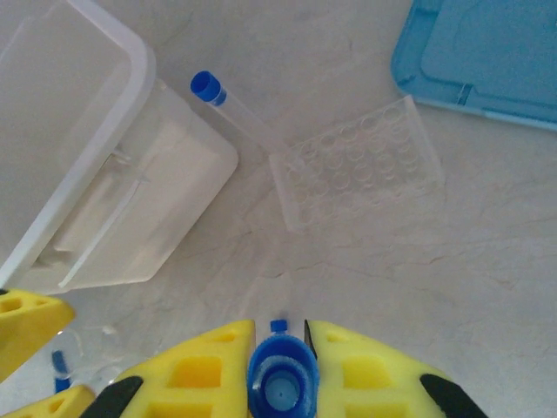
The span of the blue cap near [205, 86] from edge to edge is 0.015 m.
Along its longest axis, the blue cap near [205, 86] measures 0.022 m.
The photo places the blue cap near [205, 86] at a depth of 0.197 m.
